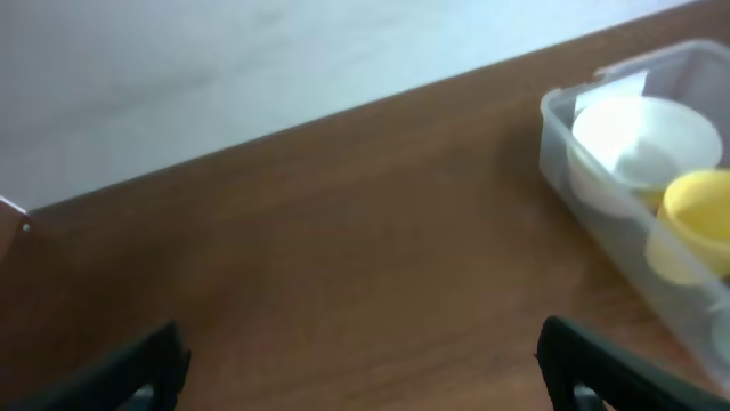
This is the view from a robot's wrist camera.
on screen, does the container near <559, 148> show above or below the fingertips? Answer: above
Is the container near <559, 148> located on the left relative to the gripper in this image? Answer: no
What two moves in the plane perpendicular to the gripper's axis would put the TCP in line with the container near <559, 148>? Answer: 19.1 centimeters right; 3.8 centimeters down
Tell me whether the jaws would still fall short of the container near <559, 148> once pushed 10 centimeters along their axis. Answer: yes
